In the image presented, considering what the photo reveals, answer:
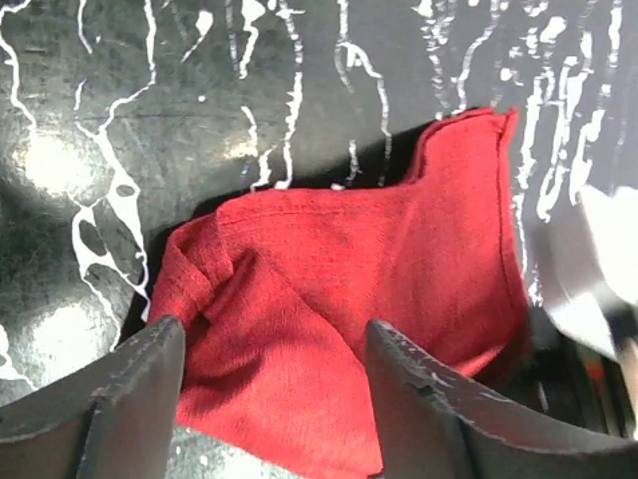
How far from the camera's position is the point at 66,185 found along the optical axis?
164 mm

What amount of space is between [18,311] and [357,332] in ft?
0.472

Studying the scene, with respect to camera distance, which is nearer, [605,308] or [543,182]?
[605,308]

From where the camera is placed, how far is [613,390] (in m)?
0.183

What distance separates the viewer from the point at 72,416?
7.3cm

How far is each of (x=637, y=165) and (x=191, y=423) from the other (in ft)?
1.381

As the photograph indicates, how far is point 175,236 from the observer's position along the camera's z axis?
0.189m

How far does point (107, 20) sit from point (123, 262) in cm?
8.0

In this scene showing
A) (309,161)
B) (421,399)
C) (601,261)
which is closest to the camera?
(421,399)

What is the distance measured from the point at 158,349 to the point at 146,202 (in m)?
0.083

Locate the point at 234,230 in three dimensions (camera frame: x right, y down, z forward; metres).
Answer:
(-0.032, -0.003, 0.198)

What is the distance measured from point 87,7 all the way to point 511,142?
24.6 cm

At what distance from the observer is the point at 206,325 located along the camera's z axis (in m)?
0.187

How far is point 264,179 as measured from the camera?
0.699 ft

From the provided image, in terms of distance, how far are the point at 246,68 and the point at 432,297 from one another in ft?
0.513

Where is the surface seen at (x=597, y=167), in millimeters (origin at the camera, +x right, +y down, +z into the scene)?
(204, -52, 398)

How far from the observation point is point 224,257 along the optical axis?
0.618ft

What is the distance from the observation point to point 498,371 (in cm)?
23.0

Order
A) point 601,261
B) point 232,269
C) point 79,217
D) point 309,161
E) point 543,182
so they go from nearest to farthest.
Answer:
point 601,261 < point 79,217 < point 232,269 < point 309,161 < point 543,182

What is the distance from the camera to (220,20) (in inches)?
7.44

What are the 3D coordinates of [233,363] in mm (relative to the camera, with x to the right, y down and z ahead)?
(-31, 45, 185)

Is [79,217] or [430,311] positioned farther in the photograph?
[430,311]

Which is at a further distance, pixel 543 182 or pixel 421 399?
pixel 543 182
